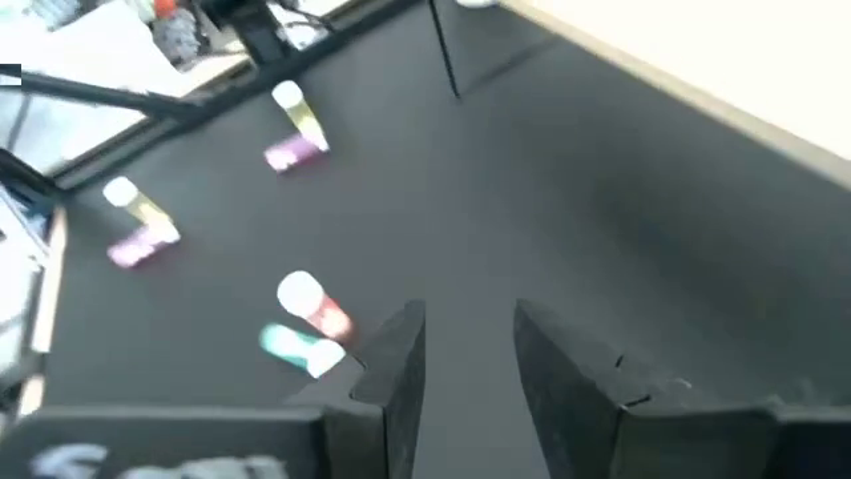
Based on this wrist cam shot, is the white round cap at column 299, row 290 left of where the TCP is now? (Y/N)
Y
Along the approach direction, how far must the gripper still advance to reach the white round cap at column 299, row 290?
Counting only the direction the gripper points, the white round cap at column 299, row 290 is ahead of the jaw tips by 6.6 in.
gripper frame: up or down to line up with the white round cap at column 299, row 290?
In the gripper frame, the vertical direction toward the white round cap at column 299, row 290 is down.
